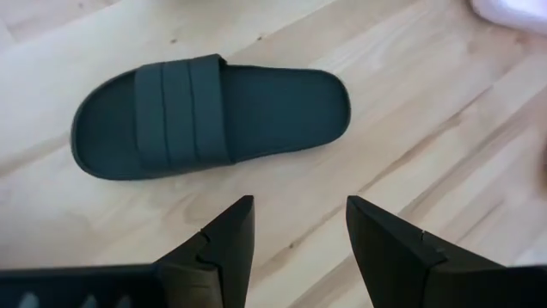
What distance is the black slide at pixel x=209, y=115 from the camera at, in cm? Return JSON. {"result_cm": 20.5}
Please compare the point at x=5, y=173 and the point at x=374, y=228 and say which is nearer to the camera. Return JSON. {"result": "point at x=374, y=228"}
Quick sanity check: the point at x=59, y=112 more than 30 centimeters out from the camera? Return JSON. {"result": false}
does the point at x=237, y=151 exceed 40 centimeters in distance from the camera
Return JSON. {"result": false}
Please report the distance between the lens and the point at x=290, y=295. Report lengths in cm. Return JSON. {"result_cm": 26.4}
